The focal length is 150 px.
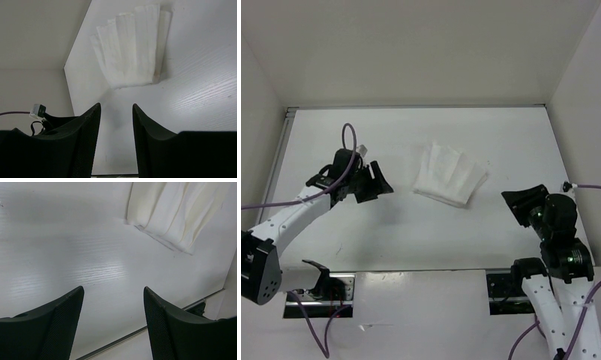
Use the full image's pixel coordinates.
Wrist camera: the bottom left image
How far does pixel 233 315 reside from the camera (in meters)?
0.675

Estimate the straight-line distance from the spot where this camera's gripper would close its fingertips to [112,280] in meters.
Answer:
0.137

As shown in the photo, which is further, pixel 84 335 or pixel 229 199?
pixel 229 199

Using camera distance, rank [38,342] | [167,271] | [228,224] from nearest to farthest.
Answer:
1. [38,342]
2. [167,271]
3. [228,224]

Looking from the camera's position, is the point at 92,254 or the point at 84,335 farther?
the point at 84,335

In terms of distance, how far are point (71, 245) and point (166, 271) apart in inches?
10.06

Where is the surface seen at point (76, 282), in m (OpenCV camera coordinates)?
(-0.071, 0.017, 0.245)

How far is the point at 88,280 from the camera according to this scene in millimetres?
256

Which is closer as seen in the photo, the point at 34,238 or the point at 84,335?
the point at 34,238

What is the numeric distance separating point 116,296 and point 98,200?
18.3 centimetres

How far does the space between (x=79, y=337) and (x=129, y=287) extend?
0.473 ft

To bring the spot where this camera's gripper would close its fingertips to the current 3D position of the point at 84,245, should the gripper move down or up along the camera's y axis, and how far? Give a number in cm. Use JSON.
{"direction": "up", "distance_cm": 5.9}

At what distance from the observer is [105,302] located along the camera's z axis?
29.5 centimetres

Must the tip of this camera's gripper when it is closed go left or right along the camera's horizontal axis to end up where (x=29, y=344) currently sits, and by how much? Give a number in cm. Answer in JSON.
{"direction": "left", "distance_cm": 3.2}

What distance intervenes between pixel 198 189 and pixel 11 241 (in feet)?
1.134

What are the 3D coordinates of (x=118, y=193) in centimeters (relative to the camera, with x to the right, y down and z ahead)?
(0.1, -12.9, 23.5)

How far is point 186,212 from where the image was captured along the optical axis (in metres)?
0.307

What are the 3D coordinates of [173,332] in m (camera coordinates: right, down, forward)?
(0.026, 0.028, 0.068)

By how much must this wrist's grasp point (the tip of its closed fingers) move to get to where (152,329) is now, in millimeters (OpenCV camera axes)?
(32, 25, -42)

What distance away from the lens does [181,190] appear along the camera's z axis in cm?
27.6

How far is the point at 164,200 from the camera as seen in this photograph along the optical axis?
0.830 feet

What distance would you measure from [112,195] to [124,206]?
0.090ft

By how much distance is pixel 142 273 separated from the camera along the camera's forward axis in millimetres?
330

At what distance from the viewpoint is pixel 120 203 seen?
242 mm

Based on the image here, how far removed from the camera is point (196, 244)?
0.421 meters

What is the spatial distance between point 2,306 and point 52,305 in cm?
15.3

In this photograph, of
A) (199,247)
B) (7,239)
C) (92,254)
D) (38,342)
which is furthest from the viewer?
(199,247)
